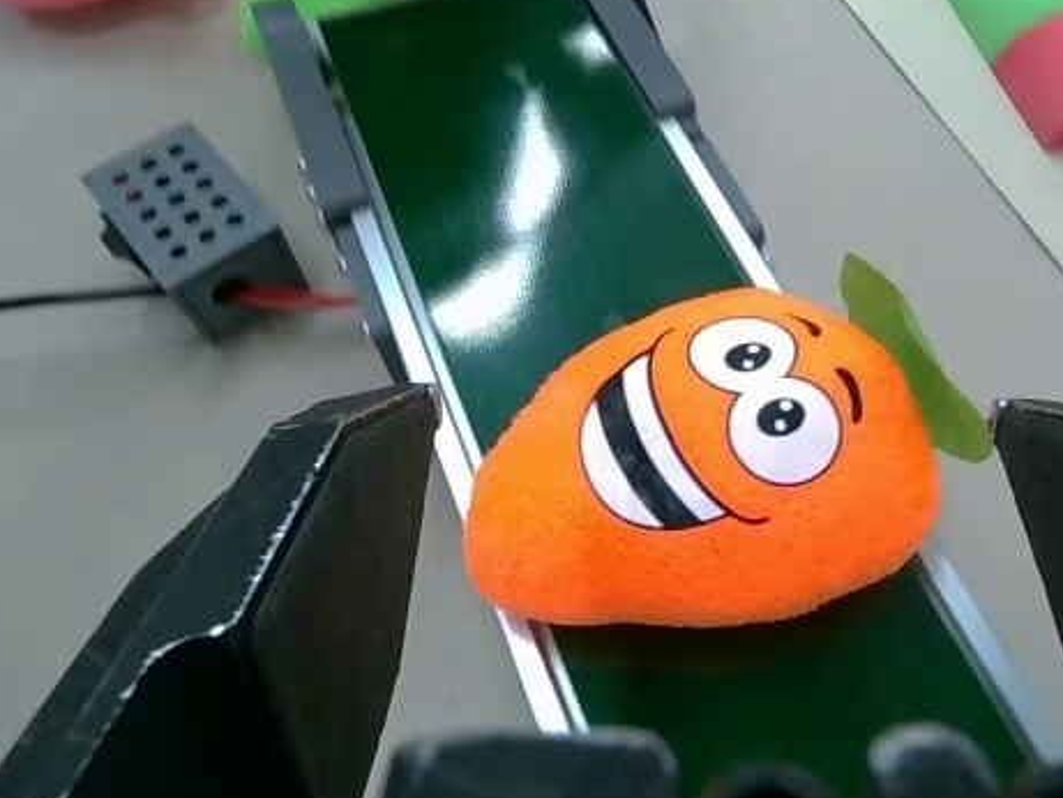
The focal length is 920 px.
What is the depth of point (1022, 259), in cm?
32.3
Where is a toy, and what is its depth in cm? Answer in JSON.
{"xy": [711, 490], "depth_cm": 17.1}
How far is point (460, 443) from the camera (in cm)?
21.1
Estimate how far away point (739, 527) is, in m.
0.169
